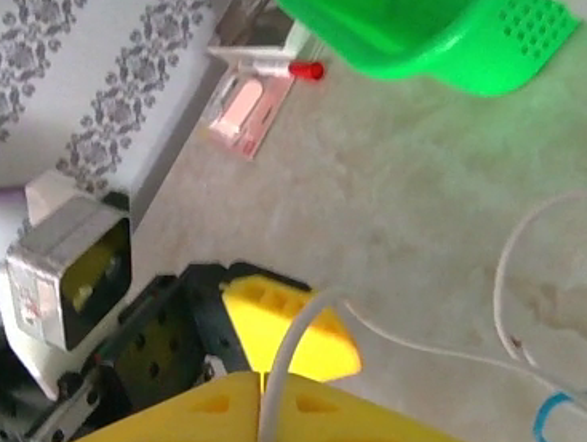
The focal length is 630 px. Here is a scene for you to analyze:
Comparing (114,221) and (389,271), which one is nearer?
(114,221)

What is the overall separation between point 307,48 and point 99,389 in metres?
0.419

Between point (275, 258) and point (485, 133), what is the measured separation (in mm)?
197

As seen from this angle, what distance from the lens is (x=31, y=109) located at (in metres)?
0.702

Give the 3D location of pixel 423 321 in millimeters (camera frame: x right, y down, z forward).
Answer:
(77, 59, 387)

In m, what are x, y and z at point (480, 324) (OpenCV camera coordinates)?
(0.102, 0.056, 0.358)

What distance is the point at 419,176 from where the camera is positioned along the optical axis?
43.5 cm

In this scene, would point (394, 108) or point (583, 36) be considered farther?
point (394, 108)

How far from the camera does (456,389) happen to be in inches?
13.92

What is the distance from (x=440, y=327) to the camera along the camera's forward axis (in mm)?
377

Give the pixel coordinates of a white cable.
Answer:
(448,351)

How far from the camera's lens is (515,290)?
35.0 cm

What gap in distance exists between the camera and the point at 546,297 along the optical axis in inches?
13.24

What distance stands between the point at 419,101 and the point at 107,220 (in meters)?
0.302

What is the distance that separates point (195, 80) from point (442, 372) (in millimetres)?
543

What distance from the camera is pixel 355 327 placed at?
42.5cm

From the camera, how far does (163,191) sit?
727 millimetres
